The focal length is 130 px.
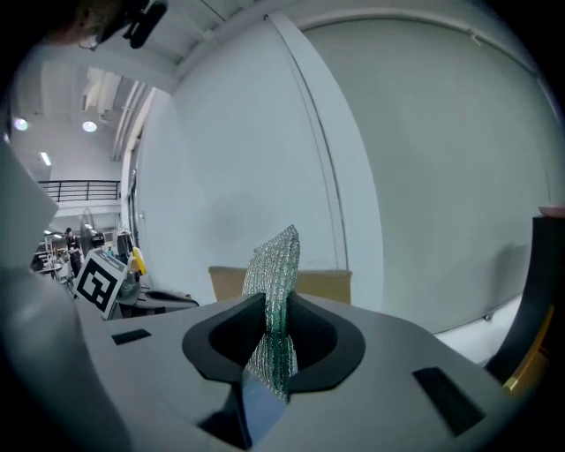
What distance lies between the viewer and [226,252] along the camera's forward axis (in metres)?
0.55

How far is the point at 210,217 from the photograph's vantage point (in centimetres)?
57.8

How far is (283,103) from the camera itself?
0.39 metres

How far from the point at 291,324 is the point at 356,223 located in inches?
12.07

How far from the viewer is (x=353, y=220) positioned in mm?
321

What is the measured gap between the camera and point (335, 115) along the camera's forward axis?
0.31 m

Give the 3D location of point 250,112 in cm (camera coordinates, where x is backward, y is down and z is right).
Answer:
(-44.8, -46.0, -13.1)

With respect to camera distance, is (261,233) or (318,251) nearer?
(318,251)

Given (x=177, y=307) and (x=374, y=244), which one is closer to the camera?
(x=177, y=307)

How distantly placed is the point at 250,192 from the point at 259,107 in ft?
1.16

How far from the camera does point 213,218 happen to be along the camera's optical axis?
571 millimetres

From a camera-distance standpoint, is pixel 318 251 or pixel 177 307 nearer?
pixel 177 307

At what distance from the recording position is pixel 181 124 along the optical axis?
2.224ft

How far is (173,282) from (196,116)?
121.6 centimetres

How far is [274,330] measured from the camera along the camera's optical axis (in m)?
0.08

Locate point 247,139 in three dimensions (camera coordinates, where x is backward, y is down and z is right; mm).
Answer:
(-464, -334, -135)

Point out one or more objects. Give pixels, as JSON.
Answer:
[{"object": "mesh", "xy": [274, 290]}]

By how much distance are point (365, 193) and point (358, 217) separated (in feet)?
0.21
